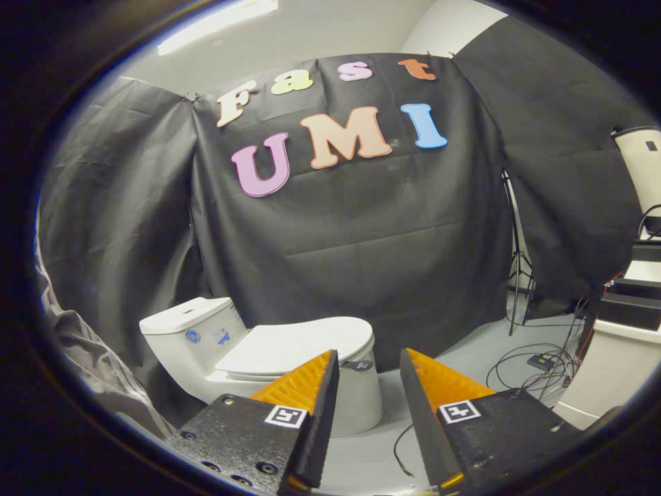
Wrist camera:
how far behind the spot at <457, 242>, depth-wise, is the spot at <290, 136> (centimeters)?
The spot at <290, 136> is farther by 15.6cm.
how far behind the spot at <469, 276>, depth-wise, is the spot at <237, 216> (centimeters)?
The spot at <237, 216> is farther by 21.1cm.
What's the distance to the spot at <349, 255> from the camera position (centimeters)?
Roughly 82.9cm.
What's the depth of the spot at <328, 146> in this frame (centimeters)?
Around 85.5cm.
Say the depth of the spot at <296, 269>. I need it in centimeters.
The spot at <296, 269> sits about 88.4cm away.
Please give distance of the spot at <296, 269> from the spot at <290, 136>. I need it in centimeters.
Estimated: 68.3cm.
